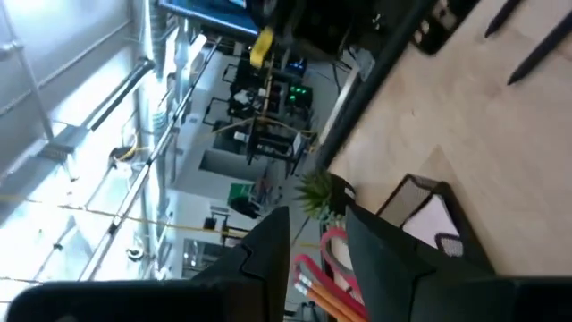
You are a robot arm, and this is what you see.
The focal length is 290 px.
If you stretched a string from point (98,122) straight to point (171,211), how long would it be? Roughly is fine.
Approx. 1.8 meters.

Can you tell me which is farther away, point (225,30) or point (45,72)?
Point (45,72).

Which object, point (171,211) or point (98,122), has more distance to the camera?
Point (171,211).

